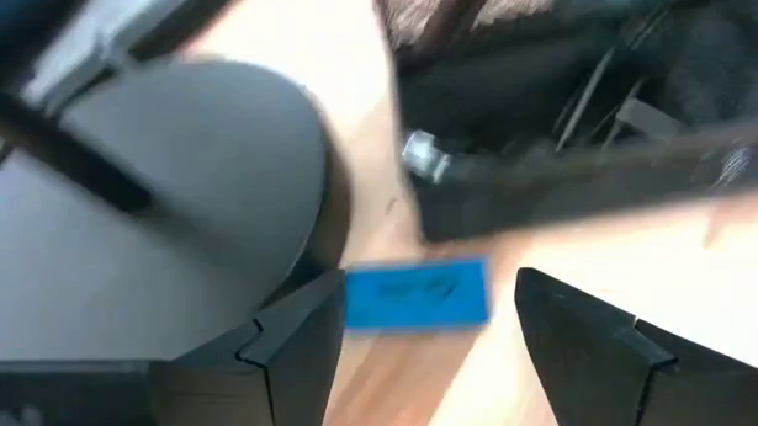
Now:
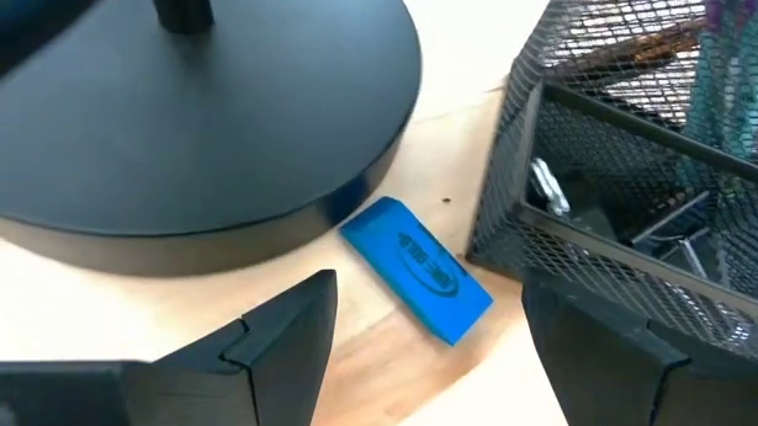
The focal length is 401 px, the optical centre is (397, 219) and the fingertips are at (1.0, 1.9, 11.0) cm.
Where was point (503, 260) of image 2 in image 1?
[458, 228]
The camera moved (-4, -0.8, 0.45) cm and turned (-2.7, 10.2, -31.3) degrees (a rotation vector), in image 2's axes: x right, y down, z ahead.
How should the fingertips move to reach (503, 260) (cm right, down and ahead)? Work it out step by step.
Same point in image 1: (458, 228)
Lens distortion: small
With the camera's turn undone = (458, 228) rotated by (2.7, -10.2, 31.3) degrees = (381, 221)
Shift in x = 381 - 503 = -122 px
Pixels from centre = 381 - 397 = -16 px
Depth = (focal length * move right - pixels from centre * move ahead) / shift = (401 * (-4) - (-16) * 0.45) / (-122) = (-1604 - (-7.2)) / (-122) = -1596.8 / (-122) = 13.1 cm
Right of the camera = (x - centre x) * depth / focal length = (503 - 397) * 13.1 / 401 = 3.5 cm
Down from the camera = (y - centre y) * depth / focal length = (260 - 219) * 13.1 / 401 = 1.3 cm
Offset = (right, down, depth) - fingertips = (3.5, 1.3, 13.1) - (1.0, 1.9, 11.0) = (2.5, -0.6, 2.1) cm
Between the fingers? no
